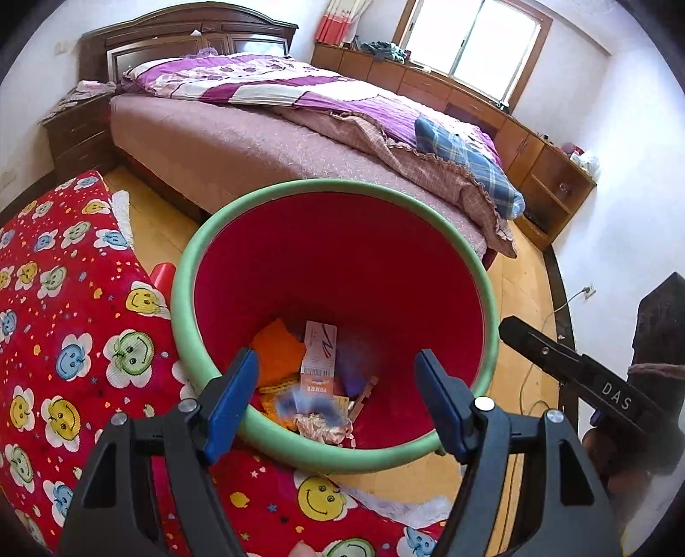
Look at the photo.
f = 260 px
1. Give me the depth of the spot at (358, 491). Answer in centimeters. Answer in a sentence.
The z-distance from the camera to the spot at (358, 491) is 23.2 cm.
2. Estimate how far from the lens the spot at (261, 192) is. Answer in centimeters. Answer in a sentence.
The spot at (261, 192) sits 21.1 cm from the camera.
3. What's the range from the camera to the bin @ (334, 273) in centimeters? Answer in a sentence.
Looking through the camera, the bin @ (334, 273) is about 32.3 cm away.
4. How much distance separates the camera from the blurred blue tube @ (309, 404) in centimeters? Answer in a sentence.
The blurred blue tube @ (309, 404) has a depth from the camera of 30.9 cm.
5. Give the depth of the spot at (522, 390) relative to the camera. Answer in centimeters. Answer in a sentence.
Seen from the camera, the spot at (522, 390) lies at a depth of 86.4 cm.
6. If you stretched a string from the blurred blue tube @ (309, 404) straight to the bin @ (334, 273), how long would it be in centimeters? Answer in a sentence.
Taking depth into account, the blurred blue tube @ (309, 404) and the bin @ (334, 273) are 16.9 cm apart.
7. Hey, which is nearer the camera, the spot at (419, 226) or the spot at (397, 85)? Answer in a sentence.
Weighing the spot at (419, 226) against the spot at (397, 85) for camera distance, the nearer is the spot at (419, 226).
